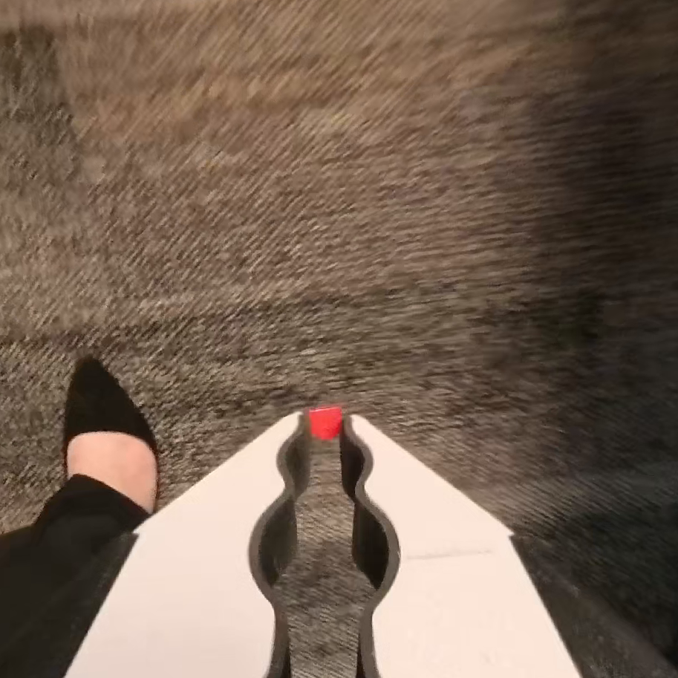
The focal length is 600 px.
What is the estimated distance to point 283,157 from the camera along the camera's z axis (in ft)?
2.11

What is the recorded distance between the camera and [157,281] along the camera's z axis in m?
0.65

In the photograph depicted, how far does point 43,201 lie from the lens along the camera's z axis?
0.64m

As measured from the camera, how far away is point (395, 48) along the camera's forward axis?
64.0cm

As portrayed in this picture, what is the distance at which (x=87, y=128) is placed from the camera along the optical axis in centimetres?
63.6

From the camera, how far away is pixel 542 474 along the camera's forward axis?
2.220 ft

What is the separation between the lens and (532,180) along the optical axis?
25.71 inches

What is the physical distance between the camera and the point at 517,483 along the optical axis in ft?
2.22
